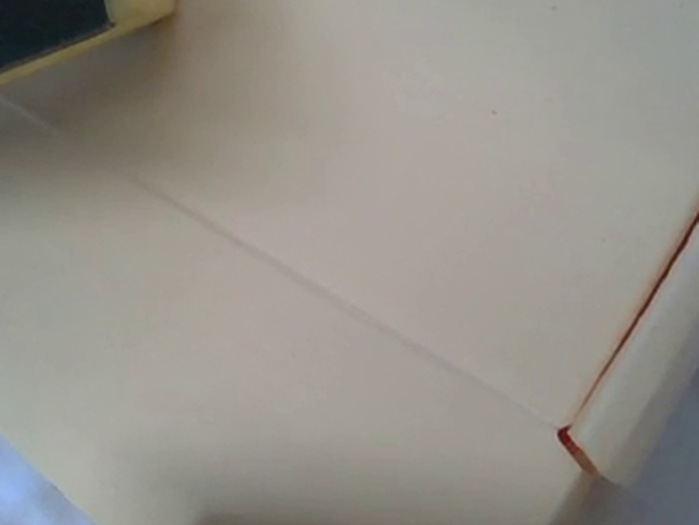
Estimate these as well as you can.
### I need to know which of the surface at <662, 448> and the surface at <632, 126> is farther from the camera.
The surface at <662, 448>

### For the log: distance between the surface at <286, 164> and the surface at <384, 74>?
Around 1.7 cm

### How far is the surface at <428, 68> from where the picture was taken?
Around 9.7 cm

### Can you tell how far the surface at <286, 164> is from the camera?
Around 10.3 cm

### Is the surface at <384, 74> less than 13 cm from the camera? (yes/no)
Yes

